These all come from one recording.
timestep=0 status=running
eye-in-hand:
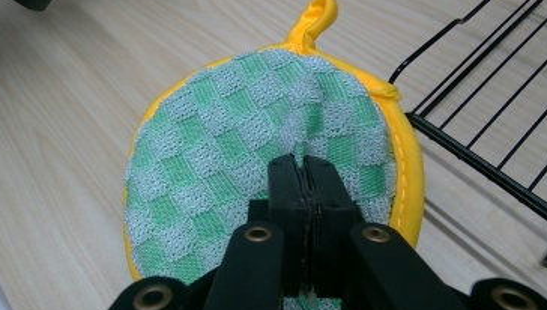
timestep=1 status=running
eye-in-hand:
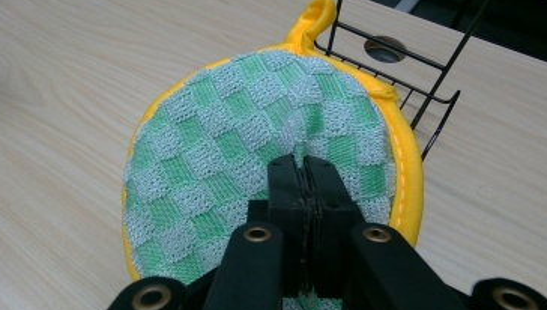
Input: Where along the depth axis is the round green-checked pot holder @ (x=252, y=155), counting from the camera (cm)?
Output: 11.8 cm.
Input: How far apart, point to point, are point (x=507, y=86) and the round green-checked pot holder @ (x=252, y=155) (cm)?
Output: 35.7 cm.
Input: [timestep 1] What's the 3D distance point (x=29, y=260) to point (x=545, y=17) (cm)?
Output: 190.2 cm.
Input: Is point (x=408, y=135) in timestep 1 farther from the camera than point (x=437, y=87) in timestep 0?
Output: Nope.
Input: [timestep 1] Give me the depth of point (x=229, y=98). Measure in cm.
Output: 13.2 cm.
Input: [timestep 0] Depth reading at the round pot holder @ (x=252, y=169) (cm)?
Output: 11.2 cm.
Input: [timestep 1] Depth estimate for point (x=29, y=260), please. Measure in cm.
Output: 23.8 cm.
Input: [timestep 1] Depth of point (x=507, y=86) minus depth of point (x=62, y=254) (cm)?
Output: 11.2 cm.
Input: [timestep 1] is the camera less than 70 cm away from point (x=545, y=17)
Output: Nope.
